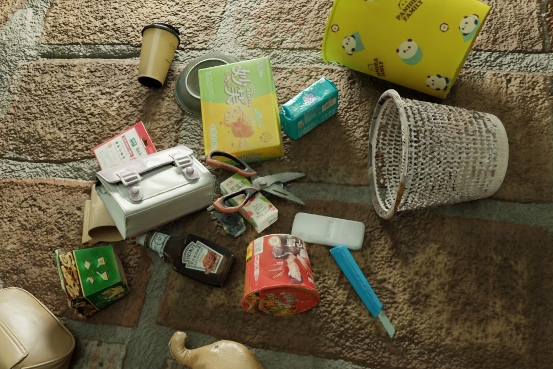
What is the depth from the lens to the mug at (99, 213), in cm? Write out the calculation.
Edges: (92, 185), (121, 240)
True size parallel to the image plane: about 13.0 cm
Size in pixels = sqrt((121 - 92)^2 + (240 - 185)^2) = 62 px
Focal length: about 510 px
Distance from the camera = focal length * true size / size in pixels = 510 * 13.0 / 62 = 106.9 cm
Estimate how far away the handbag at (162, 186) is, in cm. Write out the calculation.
Edges: (105, 208), (206, 168)
True size parallel to the image plane: about 21.3 cm
Size in pixels = sqrt((206 - 105)^2 + (208 - 168)^2) = 109 px
Distance from the camera = focal length * true size / size in pixels = 510 * 21.3 / 109 = 99.7 cm
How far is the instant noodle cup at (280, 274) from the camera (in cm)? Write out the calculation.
Edges: (280, 233), (280, 316)
True size parallel to the image plane: about 14.7 cm
Size in pixels = 316 - 233 = 83 px
Distance from the camera = focal length * true size / size in pixels = 510 * 14.7 / 83 = 90.3 cm
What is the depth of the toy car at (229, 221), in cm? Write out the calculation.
Edges: (214, 209), (236, 237)
True size parallel to the image plane: about 7.1 cm
Size in pixels = sqrt((236 - 214)^2 + (237 - 209)^2) = 36 px
Distance from the camera = focal length * true size / size in pixels = 510 * 7.1 / 36 = 100.6 cm
